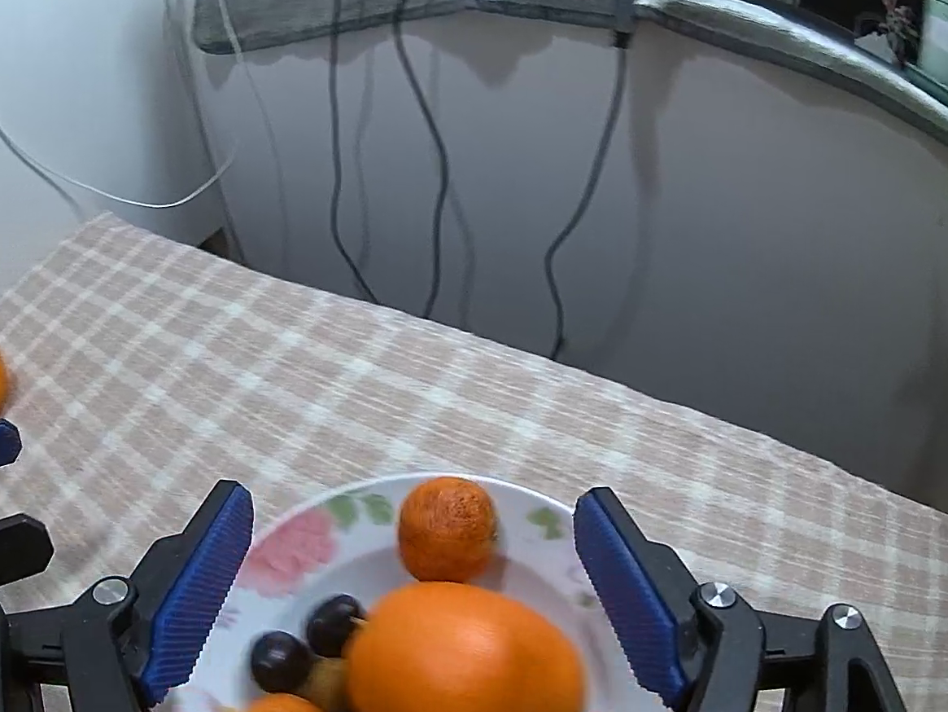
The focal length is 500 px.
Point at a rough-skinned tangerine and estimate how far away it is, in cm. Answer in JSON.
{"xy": [447, 527], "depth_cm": 15.9}
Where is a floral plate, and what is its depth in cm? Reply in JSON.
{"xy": [284, 546], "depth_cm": 17.9}
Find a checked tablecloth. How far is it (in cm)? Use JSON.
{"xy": [325, 375], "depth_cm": 27.5}
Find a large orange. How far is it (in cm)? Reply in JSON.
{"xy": [463, 680], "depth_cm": 11.1}
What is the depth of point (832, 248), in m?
0.273
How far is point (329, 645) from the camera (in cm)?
15.8
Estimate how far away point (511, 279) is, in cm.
46.7
